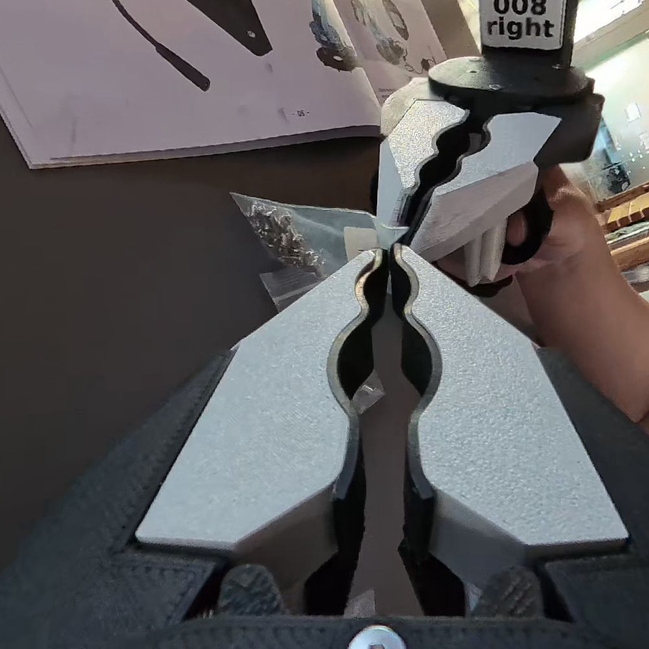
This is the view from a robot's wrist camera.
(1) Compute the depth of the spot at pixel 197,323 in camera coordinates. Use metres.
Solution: 0.158 m
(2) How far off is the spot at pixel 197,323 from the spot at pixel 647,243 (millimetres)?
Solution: 4815 mm
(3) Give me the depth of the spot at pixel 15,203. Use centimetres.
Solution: 13.0 cm
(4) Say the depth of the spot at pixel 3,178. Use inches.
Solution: 5.1 in
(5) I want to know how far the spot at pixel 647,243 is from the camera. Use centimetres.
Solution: 402.3 cm
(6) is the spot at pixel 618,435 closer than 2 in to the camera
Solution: no
